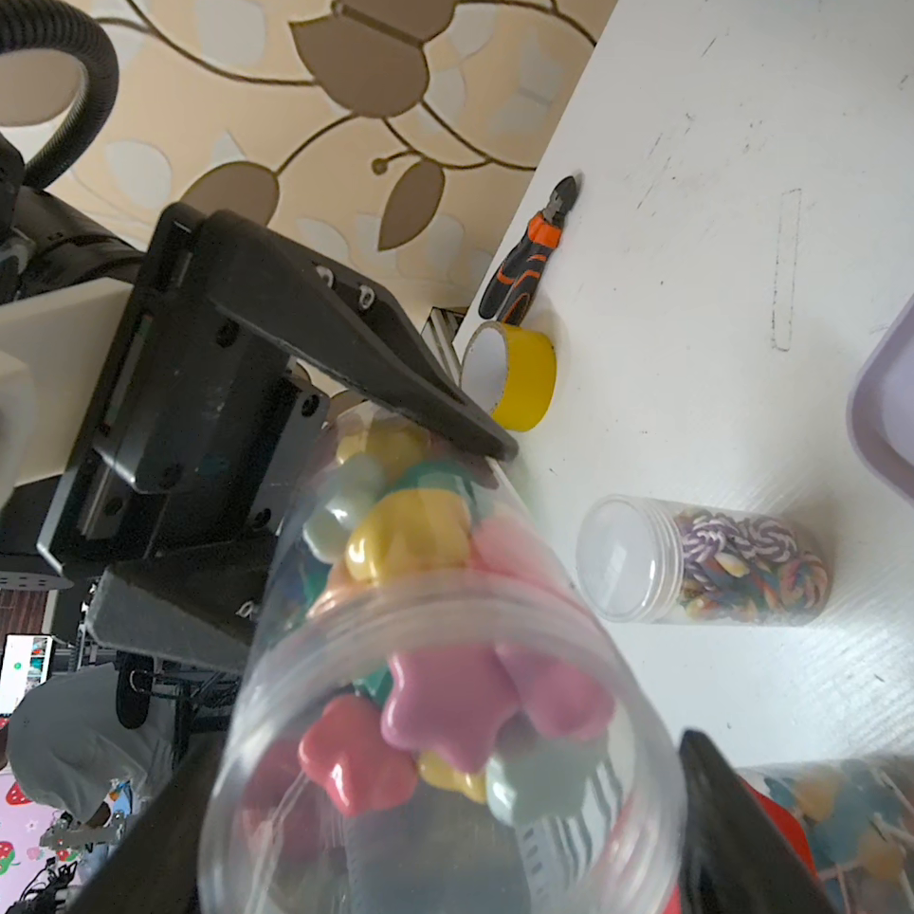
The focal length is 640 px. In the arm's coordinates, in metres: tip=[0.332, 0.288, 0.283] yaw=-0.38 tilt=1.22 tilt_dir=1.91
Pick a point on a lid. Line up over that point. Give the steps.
Lid: at (631, 569)
Going straight down, the gripper lands at: (432, 780)
Error right in the image ≈ -0.113 m (as if seen from straight overhead; perspective puts the point's pixel right of the landing spot)
Error up in the image ≈ 0.048 m
Image right, in the arm's axes = (cos(yaw), sin(yaw)) = (cos(-0.38), sin(-0.38)) = (0.929, -0.371)
Image up, in the arm's axes = (-sin(yaw), cos(yaw)) = (0.371, 0.929)
Move = error right * image right + error up * image up = -0.113 * (0.929, -0.371) + 0.048 * (0.371, 0.929) = (-0.087, 0.087) m
New position = tip + move = (0.332, 0.288) + (-0.087, 0.087) = (0.245, 0.375) m
Length of the move = sqrt((-0.087)^2 + 0.087^2) = 0.123 m
Lined up already (within 0.02 m)? 0.123 >= 0.02, so no
